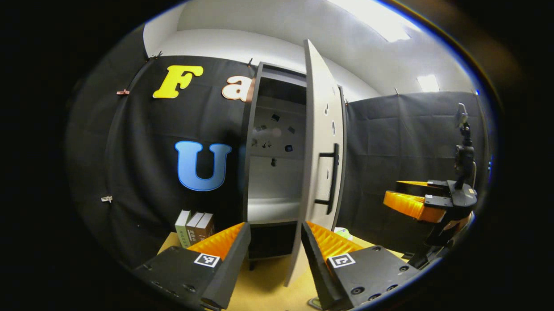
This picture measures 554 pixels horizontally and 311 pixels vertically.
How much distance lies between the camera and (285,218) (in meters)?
0.446

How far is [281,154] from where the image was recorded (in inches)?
29.73

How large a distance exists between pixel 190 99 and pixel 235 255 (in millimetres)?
911

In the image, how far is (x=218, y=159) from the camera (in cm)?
79.1

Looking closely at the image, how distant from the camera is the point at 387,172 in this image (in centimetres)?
91.1

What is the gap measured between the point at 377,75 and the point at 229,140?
2.776 meters

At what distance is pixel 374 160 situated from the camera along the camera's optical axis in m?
1.021

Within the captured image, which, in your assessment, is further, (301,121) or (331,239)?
(301,121)

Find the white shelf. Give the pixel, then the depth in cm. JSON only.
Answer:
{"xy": [272, 209], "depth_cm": 54.2}

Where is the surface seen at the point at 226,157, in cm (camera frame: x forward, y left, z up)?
(81.7, 30.5, -1.0)

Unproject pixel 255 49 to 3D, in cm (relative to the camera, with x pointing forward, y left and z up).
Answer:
(95.7, 19.3, 110.8)

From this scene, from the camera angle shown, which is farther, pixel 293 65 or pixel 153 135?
pixel 293 65

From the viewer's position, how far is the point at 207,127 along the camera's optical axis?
75.4 centimetres

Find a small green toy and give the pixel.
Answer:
(341,233)

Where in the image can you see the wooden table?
(263, 284)

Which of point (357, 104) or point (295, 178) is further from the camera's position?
point (357, 104)

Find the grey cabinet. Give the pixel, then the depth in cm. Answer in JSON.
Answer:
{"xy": [277, 141], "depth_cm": 75.4}

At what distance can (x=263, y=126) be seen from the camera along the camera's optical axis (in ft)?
2.421

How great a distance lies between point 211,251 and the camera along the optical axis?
77mm

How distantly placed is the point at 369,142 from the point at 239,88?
3.835 feet

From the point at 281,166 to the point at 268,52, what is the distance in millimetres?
1226
